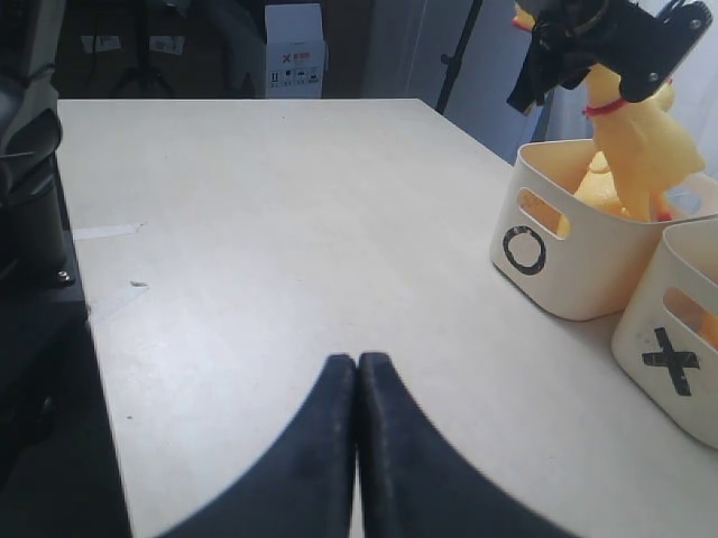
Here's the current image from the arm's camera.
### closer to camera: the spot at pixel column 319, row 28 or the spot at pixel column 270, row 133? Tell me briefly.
the spot at pixel column 270, row 133

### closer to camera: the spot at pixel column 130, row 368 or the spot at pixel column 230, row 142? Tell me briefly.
the spot at pixel column 130, row 368

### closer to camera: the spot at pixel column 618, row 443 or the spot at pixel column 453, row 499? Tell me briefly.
the spot at pixel column 453, row 499

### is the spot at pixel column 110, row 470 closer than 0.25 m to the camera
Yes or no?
No

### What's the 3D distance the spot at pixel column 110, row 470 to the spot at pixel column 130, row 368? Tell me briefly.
I get 0.092 m.

